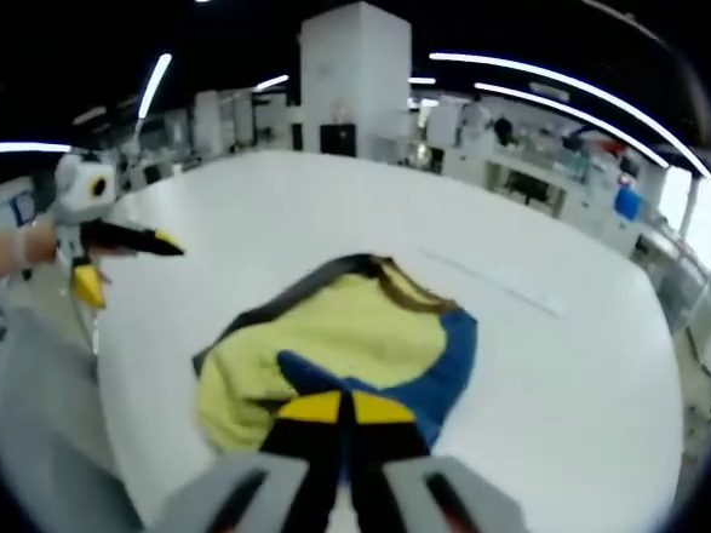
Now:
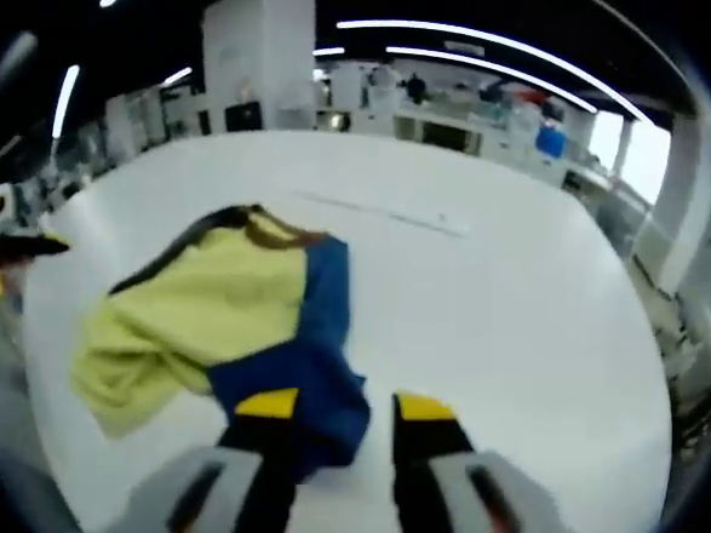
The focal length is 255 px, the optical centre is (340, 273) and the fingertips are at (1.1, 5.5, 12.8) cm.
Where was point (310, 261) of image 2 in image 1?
[443, 330]
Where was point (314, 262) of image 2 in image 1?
[446, 332]
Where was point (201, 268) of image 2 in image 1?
[339, 315]
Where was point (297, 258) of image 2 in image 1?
[430, 325]
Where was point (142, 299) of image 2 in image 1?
[279, 338]
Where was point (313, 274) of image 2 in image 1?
[448, 345]
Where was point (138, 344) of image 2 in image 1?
[278, 387]
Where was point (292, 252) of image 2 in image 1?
[424, 316]
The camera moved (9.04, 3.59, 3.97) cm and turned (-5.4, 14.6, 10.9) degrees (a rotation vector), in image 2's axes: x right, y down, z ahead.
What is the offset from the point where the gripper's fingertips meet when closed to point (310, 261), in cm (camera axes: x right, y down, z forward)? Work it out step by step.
Match in image 1: (443, 330)
Lens distortion: too large to triangulate
Depth by eye ≈ 27.4 cm
Right of the camera = (x - centre x) × depth / focal length = (310 - 340) × 27.4 / 255 = -3.2 cm
Down from the camera = (y - centre y) × depth / focal length = (261 - 273) × 27.4 / 255 = -1.3 cm
From the fingertips = (right, down, depth) - fingertips = (-3.2, -1.3, 27.4) - (1.1, 5.5, 12.8) = (-4.3, -6.8, 14.6) cm
Between the fingers? no
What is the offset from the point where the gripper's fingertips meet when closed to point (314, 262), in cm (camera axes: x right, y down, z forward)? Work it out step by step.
Match in image 1: (446, 332)
Lens distortion: too large to triangulate
Depth by eye ≈ 27.1 cm
Right of the camera = (x - centre x) × depth / focal length = (314 - 340) × 27.1 / 255 = -2.8 cm
Down from the camera = (y - centre y) × depth / focal length = (262 - 273) × 27.1 / 255 = -1.2 cm
From the fingertips = (right, down, depth) - fingertips = (-2.8, -1.2, 27.1) - (1.1, 5.5, 12.8) = (-3.9, -6.7, 14.3) cm
Between the fingers? no
